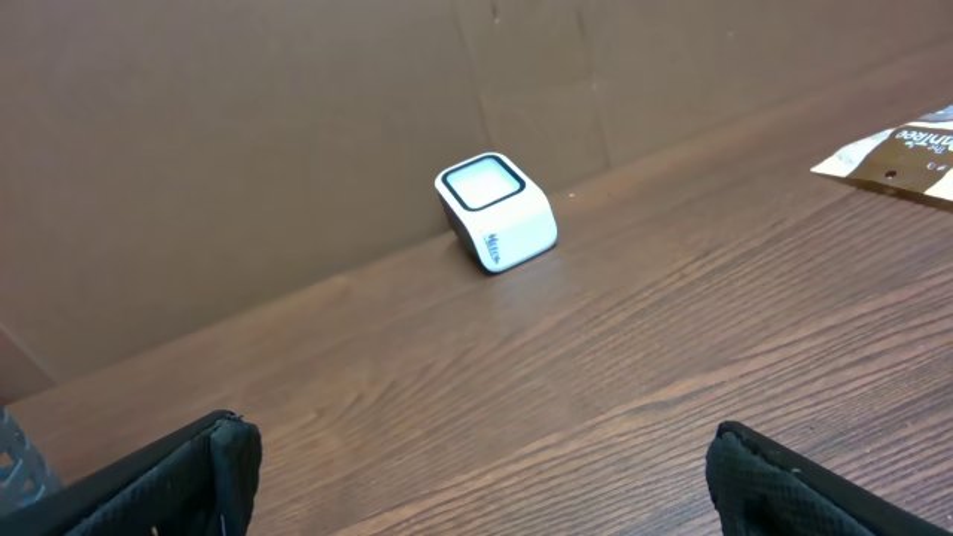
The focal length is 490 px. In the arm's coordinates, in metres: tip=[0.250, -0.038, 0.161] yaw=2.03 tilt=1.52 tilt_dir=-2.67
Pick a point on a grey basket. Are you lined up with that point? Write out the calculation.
Grey basket: pixel (27, 478)
Where the gripper would land, going straight down: below the image
Error right in the image ≈ -0.312 m
Error up in the image ≈ 0.127 m
Image right, in the arm's axes = (cos(yaw), sin(yaw)) = (cos(2.03), sin(2.03)) = (-0.443, 0.896)
Image up, in the arm's axes = (-sin(yaw), cos(yaw)) = (-0.896, -0.443)
Move = error right · image right + error up · image up = -0.312 · (-0.443, 0.896) + 0.127 · (-0.896, -0.443) = (0.024, -0.336) m
New position = tip + move = (0.250, -0.038) + (0.024, -0.336) = (0.274, -0.374) m
Length of the move = √(0.024² + (-0.336)²) = 0.337 m
Lined up (within 0.02 m)? 0.337 ≥ 0.02, so no
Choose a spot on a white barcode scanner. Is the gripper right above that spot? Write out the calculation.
White barcode scanner: pixel (498, 209)
Where the gripper would land, going straight down: below the image
Error right in the image ≈ -0.010 m
Error up in the image ≈ 0.386 m
Image right, in the arm's axes = (cos(yaw), sin(yaw)) = (cos(2.03), sin(2.03)) = (-0.443, 0.896)
Image up, in the arm's axes = (-sin(yaw), cos(yaw)) = (-0.896, -0.443)
Move = error right · image right + error up · image up = -0.010 · (-0.443, 0.896) + 0.386 · (-0.896, -0.443) = (-0.341, -0.180) m
New position = tip + move = (0.250, -0.038) + (-0.341, -0.180) = (-0.091, -0.218) m
Length of the move = √((-0.341)² + (-0.180)²) = 0.386 m
Lined up (within 0.02 m)? 0.386 ≥ 0.02, so no
